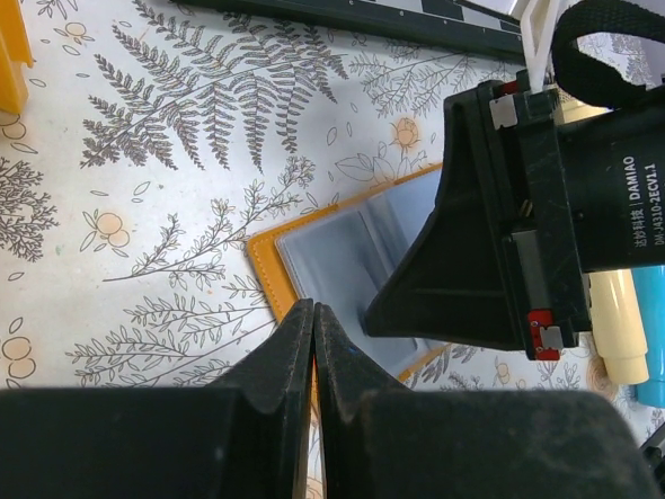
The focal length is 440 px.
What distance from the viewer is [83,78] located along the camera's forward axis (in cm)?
19.6

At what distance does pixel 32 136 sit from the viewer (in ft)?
0.60

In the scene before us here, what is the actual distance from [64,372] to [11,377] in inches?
0.71

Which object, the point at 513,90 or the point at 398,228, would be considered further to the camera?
the point at 398,228

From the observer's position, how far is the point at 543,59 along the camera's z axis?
0.14m

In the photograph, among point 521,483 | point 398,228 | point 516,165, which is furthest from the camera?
point 398,228

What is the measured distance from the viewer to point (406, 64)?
293 mm

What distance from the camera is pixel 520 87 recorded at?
0.14 meters

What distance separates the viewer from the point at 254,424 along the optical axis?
3.9 centimetres

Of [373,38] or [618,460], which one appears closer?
[618,460]

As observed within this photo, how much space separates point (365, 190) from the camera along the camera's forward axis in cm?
26.0

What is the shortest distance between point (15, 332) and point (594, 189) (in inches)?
8.53

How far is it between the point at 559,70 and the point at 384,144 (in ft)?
0.43

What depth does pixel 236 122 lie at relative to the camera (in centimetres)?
22.8

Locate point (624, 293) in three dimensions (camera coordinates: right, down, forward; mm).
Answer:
(208, 31, 317)

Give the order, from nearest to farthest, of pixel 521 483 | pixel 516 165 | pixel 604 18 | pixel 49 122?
pixel 521 483 → pixel 604 18 → pixel 516 165 → pixel 49 122

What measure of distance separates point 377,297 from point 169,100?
0.14m

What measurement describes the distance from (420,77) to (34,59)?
220 millimetres

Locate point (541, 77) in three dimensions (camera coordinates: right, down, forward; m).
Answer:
(0.065, -0.054, 0.140)

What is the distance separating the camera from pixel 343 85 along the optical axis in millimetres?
265

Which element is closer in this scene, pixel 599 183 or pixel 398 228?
pixel 599 183

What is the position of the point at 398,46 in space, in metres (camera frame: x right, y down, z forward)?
(0.043, -0.133, 0.292)

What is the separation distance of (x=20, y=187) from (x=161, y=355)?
0.09 metres
